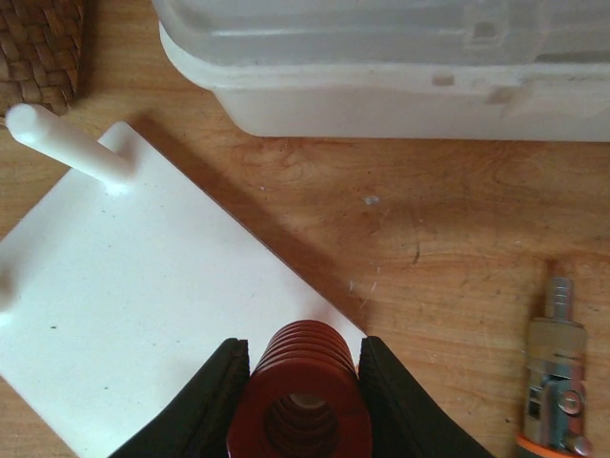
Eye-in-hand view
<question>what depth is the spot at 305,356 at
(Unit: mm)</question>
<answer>The depth is 80 millimetres.</answer>
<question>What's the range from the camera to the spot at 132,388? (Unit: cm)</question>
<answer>The spot at 132,388 sits about 16.0 centimetres away.</answer>
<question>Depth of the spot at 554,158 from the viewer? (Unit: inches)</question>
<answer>Around 7.3 inches.</answer>
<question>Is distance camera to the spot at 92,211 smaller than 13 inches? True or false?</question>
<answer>True.</answer>
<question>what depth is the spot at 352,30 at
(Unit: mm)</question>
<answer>104 millimetres or so.</answer>
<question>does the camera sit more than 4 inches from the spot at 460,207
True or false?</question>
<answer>True.</answer>
